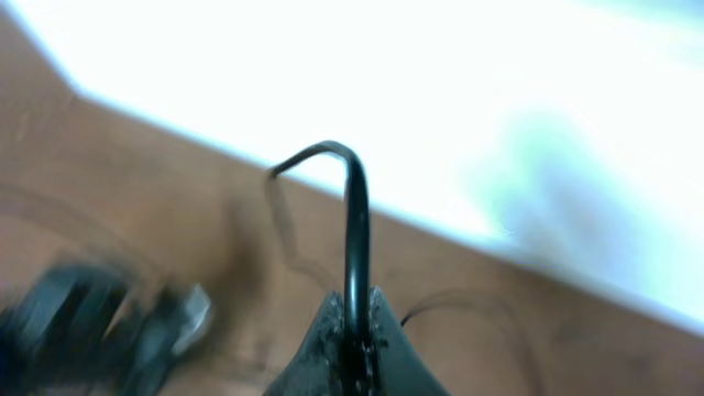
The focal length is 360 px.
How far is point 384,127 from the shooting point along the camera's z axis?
17.38 inches

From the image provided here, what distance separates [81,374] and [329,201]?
39.1 cm

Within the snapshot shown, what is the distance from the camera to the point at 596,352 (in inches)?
18.26

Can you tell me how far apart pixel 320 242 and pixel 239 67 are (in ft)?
0.933

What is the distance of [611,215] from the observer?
1.279ft

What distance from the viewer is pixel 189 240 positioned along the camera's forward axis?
0.590 m

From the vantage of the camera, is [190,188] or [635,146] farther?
[190,188]

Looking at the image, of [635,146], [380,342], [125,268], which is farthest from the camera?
[125,268]

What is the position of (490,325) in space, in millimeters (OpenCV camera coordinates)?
(195, 177, 490)

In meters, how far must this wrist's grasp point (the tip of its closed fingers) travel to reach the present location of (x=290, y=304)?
0.453

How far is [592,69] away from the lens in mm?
284

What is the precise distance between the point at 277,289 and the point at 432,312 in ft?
0.752

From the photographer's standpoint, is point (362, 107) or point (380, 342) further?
point (362, 107)

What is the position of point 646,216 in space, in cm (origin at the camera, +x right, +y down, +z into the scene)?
(31.2, 2.0, 37.1)

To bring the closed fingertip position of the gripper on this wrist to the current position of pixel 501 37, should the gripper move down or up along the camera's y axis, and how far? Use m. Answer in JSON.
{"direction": "up", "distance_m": 0.167}

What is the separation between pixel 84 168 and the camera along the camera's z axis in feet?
2.264

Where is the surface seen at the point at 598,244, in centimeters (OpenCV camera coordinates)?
(30.9, 5.9, 43.6)

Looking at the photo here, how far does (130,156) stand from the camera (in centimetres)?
70.2

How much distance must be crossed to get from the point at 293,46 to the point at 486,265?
40.8 centimetres

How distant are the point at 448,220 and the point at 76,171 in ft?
2.306

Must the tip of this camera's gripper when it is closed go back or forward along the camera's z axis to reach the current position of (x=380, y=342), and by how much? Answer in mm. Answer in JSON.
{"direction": "back", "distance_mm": 29}

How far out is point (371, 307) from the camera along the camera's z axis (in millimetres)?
82

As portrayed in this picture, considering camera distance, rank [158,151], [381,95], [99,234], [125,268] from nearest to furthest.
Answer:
[381,95], [125,268], [99,234], [158,151]

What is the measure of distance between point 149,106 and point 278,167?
0.294 m

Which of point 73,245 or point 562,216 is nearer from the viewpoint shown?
point 562,216

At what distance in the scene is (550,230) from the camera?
45.4cm

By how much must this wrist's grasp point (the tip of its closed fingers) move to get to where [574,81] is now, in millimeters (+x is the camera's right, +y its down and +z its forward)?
(190, -131, 202)
